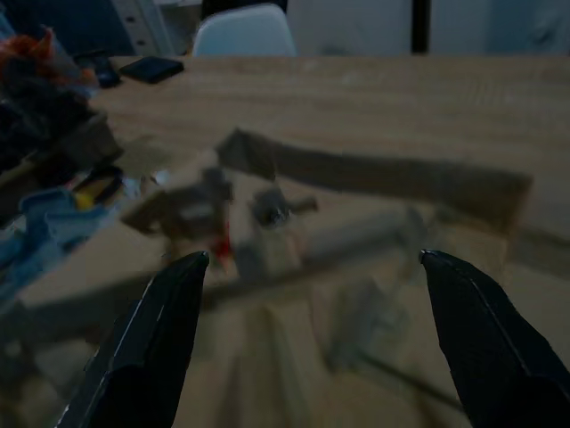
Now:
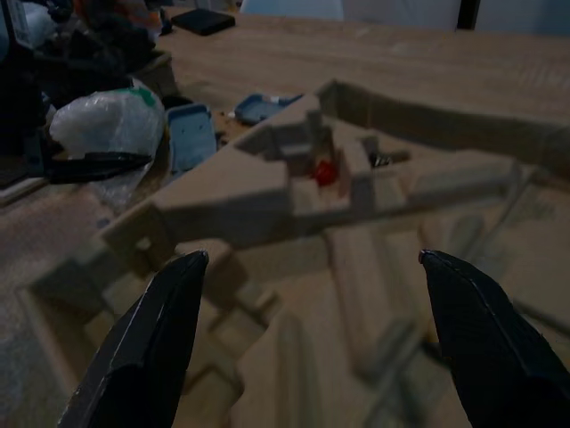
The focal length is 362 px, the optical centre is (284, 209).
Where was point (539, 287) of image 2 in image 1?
[436, 358]
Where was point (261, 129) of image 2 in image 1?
[152, 196]
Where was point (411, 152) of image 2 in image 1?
[317, 200]
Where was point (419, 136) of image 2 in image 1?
[325, 182]
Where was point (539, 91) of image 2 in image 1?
[453, 115]
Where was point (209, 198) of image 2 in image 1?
[77, 290]
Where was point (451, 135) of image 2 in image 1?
[355, 178]
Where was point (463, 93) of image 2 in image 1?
[381, 124]
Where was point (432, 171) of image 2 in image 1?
[325, 227]
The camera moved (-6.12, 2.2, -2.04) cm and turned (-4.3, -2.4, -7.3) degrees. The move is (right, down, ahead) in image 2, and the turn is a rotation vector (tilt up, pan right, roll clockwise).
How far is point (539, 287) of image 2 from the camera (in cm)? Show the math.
In image 1: (436, 358)
Lens distortion: small
With the camera's turn undone = (436, 358) rotated by (4.3, 2.4, 7.3) degrees = (431, 348)
Shift in x = 431 − 539 = -108 px
Pixels from centre = 431 − 284 = 147 px
Depth = (focal length × move right − pixels from centre × move ahead) / shift = (362 × (-6.12) − 147 × (-2.04)) / (-108) = (-2215.44 − (-299.88)) / (-108) = -1915.56 / (-108) = 17.7 cm
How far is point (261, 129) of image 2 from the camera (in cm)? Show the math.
In image 1: (152, 196)
Lens distortion: small
With the camera's turn undone = (152, 196) rotated by (4.3, 2.4, 7.3) degrees = (172, 153)
Shift in x = 172 − 261 = -89 px
Pixels from centre = 172 − 284 = -112 px
Depth = (focal length × move right − pixels from centre × move ahead) / shift = (362 × (-6.12) − (-112) × (-2.04)) / (-89) = (-2215.44 − 228.48) / (-89) = -2443.92 / (-89) = 27.5 cm
